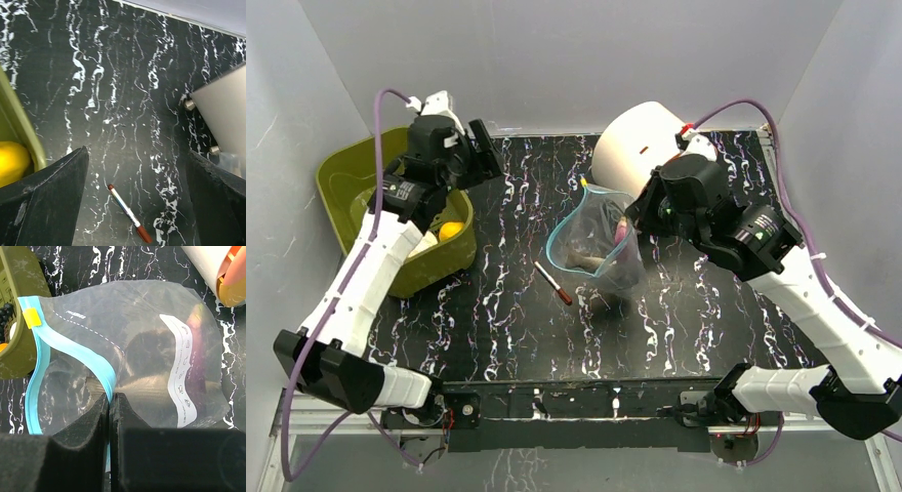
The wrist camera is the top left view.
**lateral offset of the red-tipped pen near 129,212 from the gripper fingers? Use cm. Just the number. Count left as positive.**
+1.6

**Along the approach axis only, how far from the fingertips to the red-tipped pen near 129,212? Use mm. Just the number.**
65

